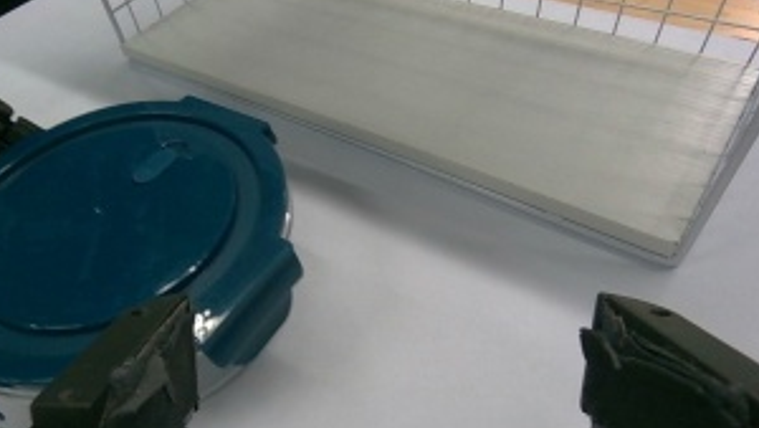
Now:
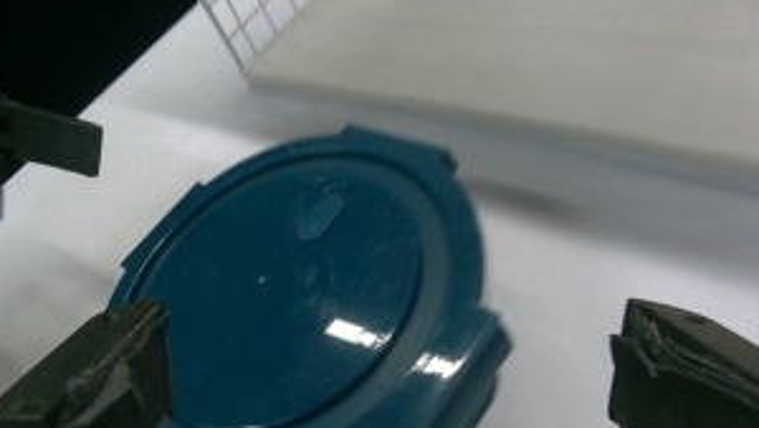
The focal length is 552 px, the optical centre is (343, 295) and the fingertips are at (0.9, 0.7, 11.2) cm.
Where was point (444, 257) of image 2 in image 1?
[255, 204]
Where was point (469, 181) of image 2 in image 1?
[291, 161]
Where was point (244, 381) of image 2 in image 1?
[68, 287]
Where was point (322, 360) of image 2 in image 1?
[143, 272]
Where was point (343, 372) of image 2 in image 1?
[158, 282]
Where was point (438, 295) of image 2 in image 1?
[247, 230]
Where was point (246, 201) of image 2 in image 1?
[91, 145]
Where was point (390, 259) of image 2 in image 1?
[211, 202]
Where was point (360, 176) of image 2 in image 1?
[194, 136]
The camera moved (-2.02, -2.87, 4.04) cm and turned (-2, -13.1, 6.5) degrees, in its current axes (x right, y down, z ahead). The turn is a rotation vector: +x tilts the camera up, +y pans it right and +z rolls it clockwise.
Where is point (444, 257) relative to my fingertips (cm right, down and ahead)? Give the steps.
In image 1: (255, 204)
Lens distortion: small
With the camera's turn undone = (255, 204) rotated by (2, 13.1, -6.5) degrees = (371, 189)
Parallax in x = 371 − 444 = -73 px
Pixels from centre = 371 − 343 = 28 px
Depth = (focal length × move right − pixels from centre × move ahead) ÷ parallax = (552 × (-2.02) − 28 × 4.04) ÷ (-73) = (-1115.04 − 113.12) ÷ (-73) = -1228.16 ÷ (-73) = 16.8 cm
Right of the camera = (x − centre x) × depth ÷ focal length = (444 − 343) × 16.8 ÷ 552 = 3.1 cm
Down from the camera = (y − centre y) × depth ÷ focal length = (257 − 295) × 16.8 ÷ 552 = -1.2 cm
Offset = (right, down, depth) − fingertips = (3.1, -1.2, 16.8) − (0.9, 0.7, 11.2) = (2.2, -1.9, 5.6) cm
Between the fingers? no
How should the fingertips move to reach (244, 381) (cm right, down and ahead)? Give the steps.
In image 1: (68, 287)
Lens distortion: small
With the camera's turn undone = (68, 287) rotated by (2, 13.1, -6.5) degrees = (211, 291)
Parallax in y = 291 − 381 = -90 px
Pixels from centre = 291 − 295 = -4 px
Depth = (focal length × move down − pixels from centre × move ahead) ÷ parallax = (552 × (-2.87) − (-4) × 4.04) ÷ (-90) = (-1584.24 − (-16.16)) ÷ (-90) = -1568.08 ÷ (-90) = 17.4 cm
Right of the camera = (x − centre x) × depth ÷ focal length = (244 − 343) × 17.4 ÷ 552 = -3.1 cm
Down from the camera = (y − centre y) × depth ÷ focal length = (381 − 295) × 17.4 ÷ 552 = 2.7 cm
Offset = (right, down, depth) − fingertips = (-3.1, 2.7, 17.4) − (0.9, 0.7, 11.2) = (-4.0, 2.0, 6.2) cm
Between the fingers? no
